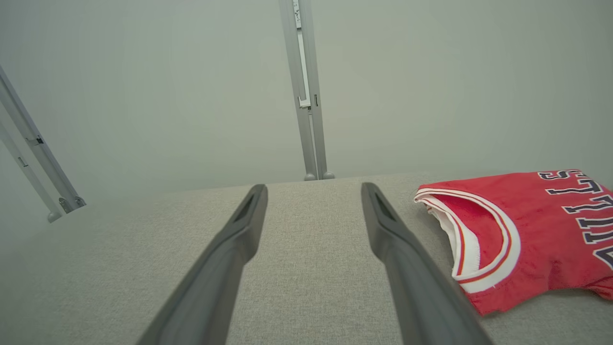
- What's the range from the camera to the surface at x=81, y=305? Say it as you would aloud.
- twenty-nine centimetres
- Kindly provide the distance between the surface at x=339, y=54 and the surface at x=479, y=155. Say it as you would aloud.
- fifty-three centimetres
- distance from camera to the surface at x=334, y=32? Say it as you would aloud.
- sixty-three centimetres
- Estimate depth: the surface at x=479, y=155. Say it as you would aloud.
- seventy-three centimetres
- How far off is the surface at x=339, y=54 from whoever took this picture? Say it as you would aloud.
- sixty-five centimetres
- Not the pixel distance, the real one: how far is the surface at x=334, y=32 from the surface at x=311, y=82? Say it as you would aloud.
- fourteen centimetres
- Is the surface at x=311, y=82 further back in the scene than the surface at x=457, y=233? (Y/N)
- Y
